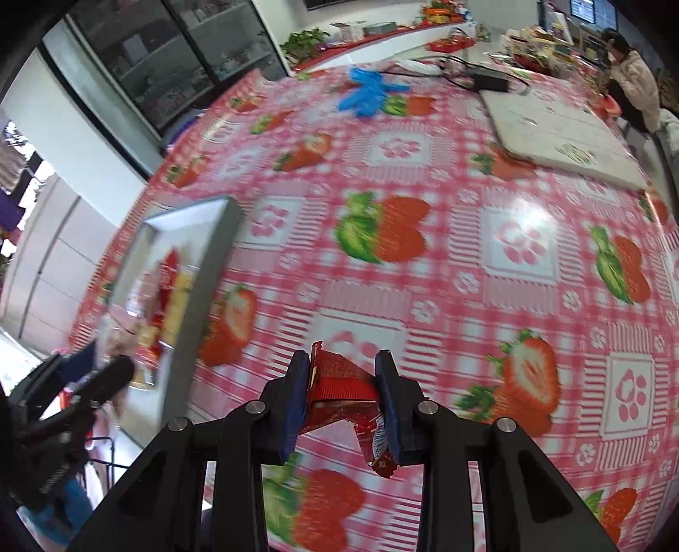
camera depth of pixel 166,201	368 millimetres
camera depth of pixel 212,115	417 millimetres
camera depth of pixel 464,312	176 millimetres
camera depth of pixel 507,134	225 millimetres
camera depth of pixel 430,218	217 millimetres
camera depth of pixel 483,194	212 millimetres
